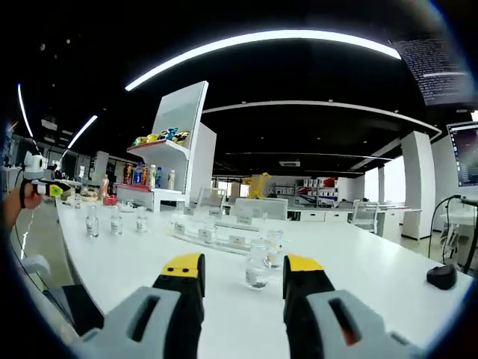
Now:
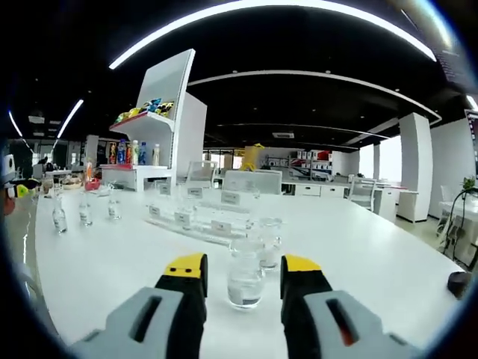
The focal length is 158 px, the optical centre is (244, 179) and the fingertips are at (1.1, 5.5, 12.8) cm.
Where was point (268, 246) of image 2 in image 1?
[273, 250]
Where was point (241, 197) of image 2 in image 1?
[252, 219]
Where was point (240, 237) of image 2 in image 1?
[252, 248]
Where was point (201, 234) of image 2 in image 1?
[221, 247]
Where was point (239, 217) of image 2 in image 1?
[251, 233]
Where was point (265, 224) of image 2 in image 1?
[270, 234]
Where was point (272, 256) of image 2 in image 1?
[276, 259]
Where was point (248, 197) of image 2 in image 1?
[258, 218]
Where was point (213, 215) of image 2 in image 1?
[231, 231]
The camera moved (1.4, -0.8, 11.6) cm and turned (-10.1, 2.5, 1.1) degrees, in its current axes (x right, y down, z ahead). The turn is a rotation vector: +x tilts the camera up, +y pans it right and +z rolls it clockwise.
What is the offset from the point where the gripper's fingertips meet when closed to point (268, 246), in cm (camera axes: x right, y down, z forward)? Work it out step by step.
In image 1: (273, 250)
Lens distortion: too large to triangulate
Estimated depth ≈ 23.8 cm
Right of the camera ≈ 3.9 cm
Down from the camera ≈ 10.8 cm
Offset = (right, down, depth) - fingertips = (3.9, 10.8, 23.8) - (1.1, 5.5, 12.8) = (2.8, 5.3, 11.0) cm
Is that point where the fingertips would close? no
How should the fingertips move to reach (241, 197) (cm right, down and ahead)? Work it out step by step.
In image 1: (252, 219)
Lens distortion: small
Without the rotation = (252, 219) rotated by (10.1, -2.5, -1.1) degrees = (245, 190)
Parallax in y = 190 - 197 = -7 px, too small to triangulate
Estimated depth ≈ 38.7 cm
Right of the camera ≈ -0.8 cm
Down from the camera ≈ 4.2 cm
Offset = (right, down, depth) - fingertips = (-0.8, 4.2, 38.7) - (1.1, 5.5, 12.8) = (-1.9, -1.3, 25.9) cm
Is that point where the fingertips would close? no
